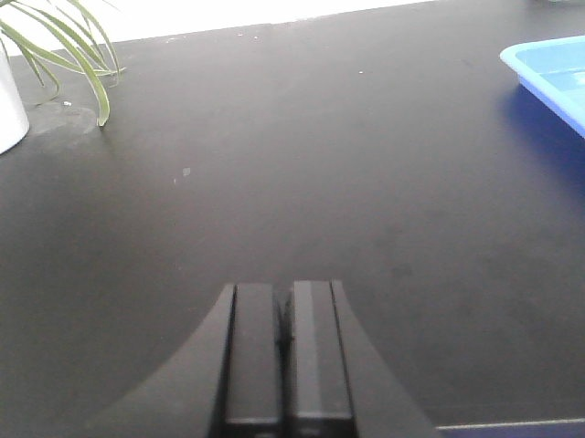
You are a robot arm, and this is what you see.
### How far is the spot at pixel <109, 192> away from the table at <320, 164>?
197 mm

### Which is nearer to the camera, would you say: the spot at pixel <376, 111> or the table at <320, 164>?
The table at <320, 164>

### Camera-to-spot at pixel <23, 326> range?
298 mm

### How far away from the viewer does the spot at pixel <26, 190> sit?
445 mm

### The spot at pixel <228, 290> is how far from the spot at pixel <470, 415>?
162 mm

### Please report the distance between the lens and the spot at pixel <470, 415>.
212 mm

